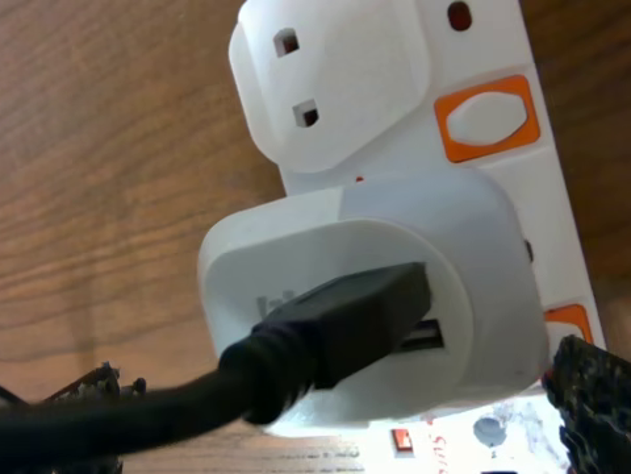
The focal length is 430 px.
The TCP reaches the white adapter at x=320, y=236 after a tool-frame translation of 0.0 inches to the right, 1.5 inches up and 0.0 inches back.
